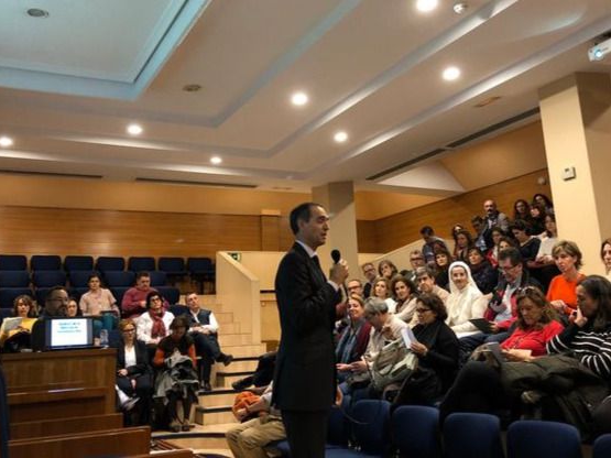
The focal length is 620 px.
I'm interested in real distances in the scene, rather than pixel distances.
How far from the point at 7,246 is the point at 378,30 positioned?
23.3 ft

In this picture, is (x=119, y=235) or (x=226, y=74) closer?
(x=226, y=74)

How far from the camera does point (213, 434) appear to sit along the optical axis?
5.10m

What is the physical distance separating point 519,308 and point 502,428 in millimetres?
656

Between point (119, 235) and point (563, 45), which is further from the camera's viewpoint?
point (119, 235)

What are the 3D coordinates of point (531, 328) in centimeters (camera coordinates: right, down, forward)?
(124, 55, 339)

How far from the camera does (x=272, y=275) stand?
9.26 m

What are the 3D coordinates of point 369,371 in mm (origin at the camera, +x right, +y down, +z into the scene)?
(410, 914, 3984)

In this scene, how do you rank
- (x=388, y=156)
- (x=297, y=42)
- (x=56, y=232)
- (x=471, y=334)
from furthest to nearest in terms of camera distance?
(x=56, y=232) → (x=388, y=156) → (x=297, y=42) → (x=471, y=334)

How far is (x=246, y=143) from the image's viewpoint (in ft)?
24.3

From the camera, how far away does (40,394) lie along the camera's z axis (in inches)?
117

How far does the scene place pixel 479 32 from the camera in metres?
4.62

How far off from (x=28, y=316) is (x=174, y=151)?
109 inches

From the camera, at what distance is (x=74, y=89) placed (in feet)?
18.8

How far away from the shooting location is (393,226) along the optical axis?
470 inches

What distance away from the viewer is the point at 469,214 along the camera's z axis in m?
10.1

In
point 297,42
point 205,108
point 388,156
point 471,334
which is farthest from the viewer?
point 388,156

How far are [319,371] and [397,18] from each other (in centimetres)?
322

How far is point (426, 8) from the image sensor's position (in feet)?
14.4

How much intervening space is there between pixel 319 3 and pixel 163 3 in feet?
3.82

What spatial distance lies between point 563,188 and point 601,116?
2.23 feet

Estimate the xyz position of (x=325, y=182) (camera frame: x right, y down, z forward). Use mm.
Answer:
(283, -666, 8856)

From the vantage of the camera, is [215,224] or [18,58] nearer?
[18,58]
